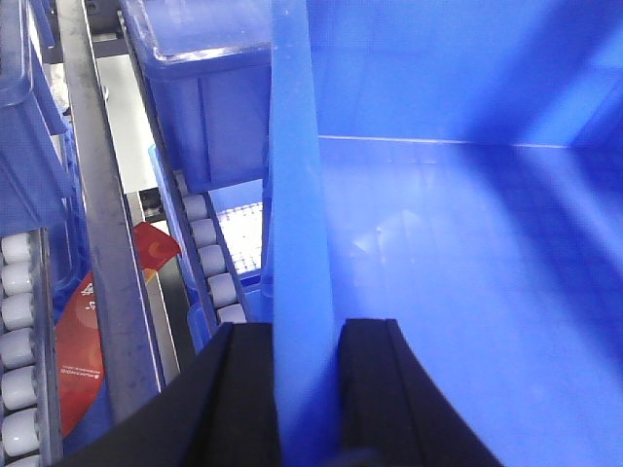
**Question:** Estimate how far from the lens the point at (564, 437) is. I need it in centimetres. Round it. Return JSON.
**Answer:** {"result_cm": 27}

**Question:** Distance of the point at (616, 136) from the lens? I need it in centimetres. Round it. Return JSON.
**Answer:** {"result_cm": 38}

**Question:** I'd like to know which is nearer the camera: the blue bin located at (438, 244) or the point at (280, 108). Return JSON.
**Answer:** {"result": "point at (280, 108)"}

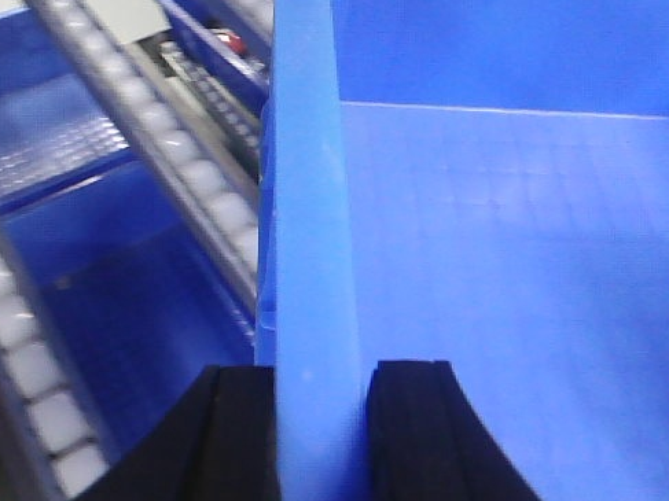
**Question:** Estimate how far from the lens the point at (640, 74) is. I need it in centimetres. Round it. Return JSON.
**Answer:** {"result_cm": 36}

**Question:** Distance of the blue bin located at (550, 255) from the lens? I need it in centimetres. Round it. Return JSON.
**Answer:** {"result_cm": 33}

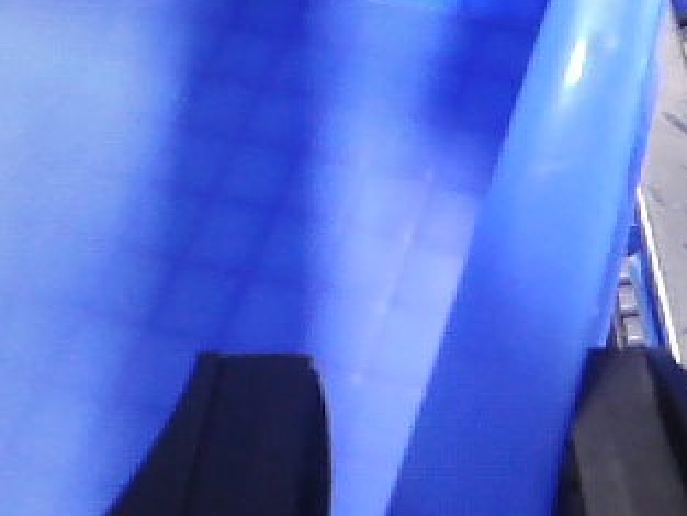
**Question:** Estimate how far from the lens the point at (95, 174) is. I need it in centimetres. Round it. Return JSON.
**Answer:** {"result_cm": 33}

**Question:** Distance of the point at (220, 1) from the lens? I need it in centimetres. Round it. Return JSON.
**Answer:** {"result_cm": 36}

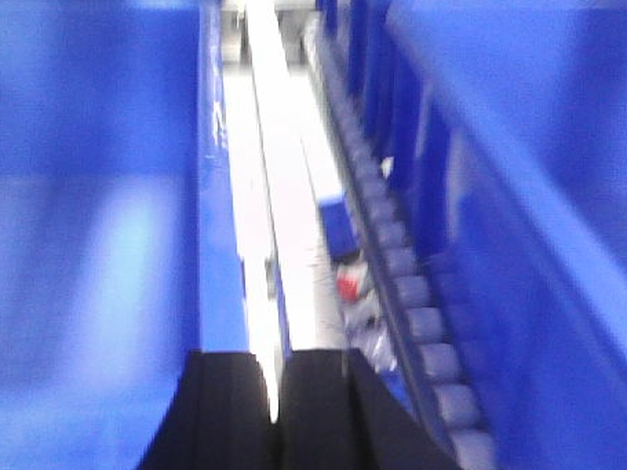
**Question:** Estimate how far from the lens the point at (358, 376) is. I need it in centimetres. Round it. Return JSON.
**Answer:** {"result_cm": 11}

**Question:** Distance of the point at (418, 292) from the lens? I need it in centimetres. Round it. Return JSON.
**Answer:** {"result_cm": 50}

